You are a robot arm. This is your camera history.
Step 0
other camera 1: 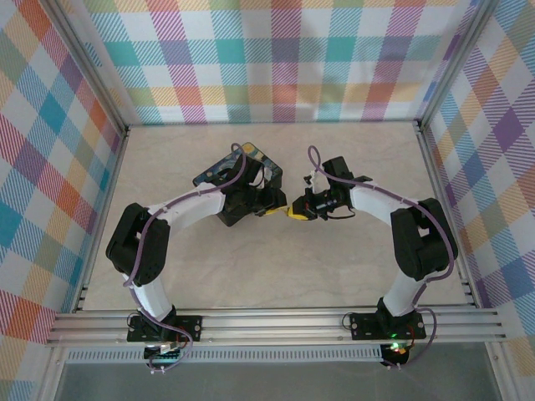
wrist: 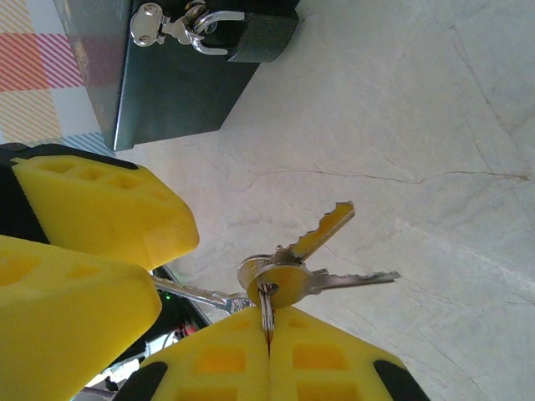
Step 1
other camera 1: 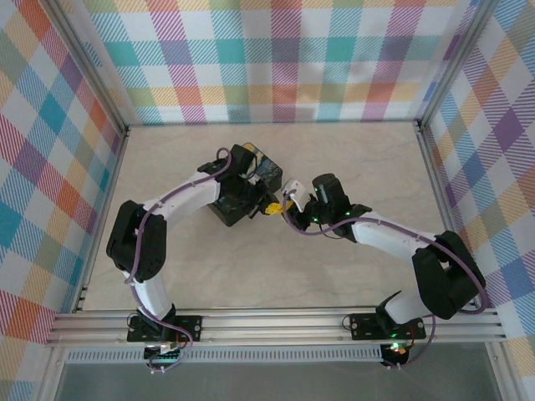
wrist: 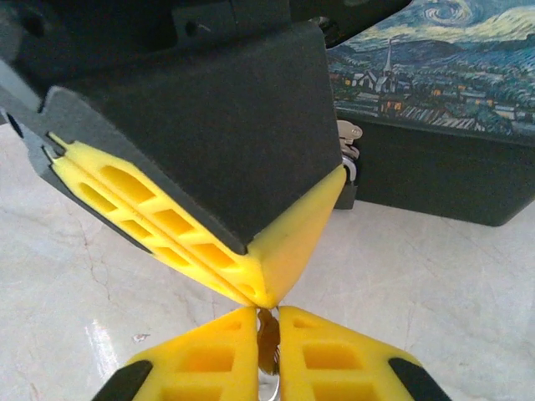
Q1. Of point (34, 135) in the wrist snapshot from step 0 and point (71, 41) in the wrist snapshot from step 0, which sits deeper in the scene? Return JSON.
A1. {"result": "point (34, 135) in the wrist snapshot from step 0"}

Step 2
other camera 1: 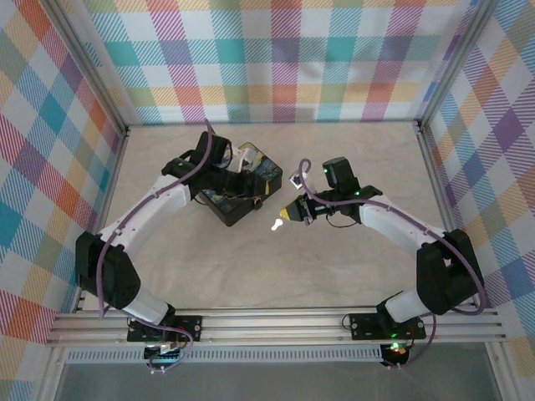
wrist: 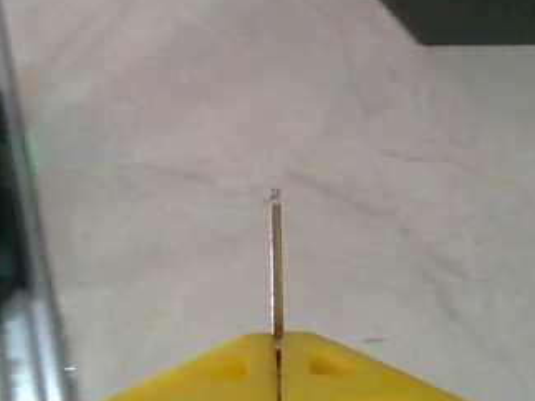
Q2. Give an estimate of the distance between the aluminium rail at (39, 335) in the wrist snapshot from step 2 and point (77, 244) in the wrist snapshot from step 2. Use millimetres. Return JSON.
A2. {"result_mm": 57}

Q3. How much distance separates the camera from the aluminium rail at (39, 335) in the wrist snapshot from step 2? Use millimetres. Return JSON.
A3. {"result_mm": 398}

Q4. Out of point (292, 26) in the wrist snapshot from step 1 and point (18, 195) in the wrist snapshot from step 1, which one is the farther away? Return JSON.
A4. {"result": "point (18, 195) in the wrist snapshot from step 1"}

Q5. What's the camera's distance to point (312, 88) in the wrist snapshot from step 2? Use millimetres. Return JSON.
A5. {"result_mm": 330}

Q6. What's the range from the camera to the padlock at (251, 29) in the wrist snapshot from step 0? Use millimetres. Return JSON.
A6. {"result_mm": 154}

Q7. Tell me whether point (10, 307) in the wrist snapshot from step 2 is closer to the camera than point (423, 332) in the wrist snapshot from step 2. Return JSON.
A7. {"result": false}

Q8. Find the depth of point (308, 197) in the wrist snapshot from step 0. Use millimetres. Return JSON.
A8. {"result_mm": 203}

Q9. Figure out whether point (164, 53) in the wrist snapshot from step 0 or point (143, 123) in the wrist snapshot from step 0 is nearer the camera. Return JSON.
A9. {"result": "point (164, 53) in the wrist snapshot from step 0"}

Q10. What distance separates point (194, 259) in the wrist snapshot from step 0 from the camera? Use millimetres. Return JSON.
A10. {"result_mm": 409}

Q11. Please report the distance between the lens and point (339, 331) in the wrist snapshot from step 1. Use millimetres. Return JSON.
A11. {"result_mm": 75}

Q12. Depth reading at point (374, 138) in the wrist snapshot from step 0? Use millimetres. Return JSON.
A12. {"result_mm": 153}

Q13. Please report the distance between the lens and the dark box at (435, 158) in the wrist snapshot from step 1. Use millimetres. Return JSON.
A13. {"result_mm": 182}

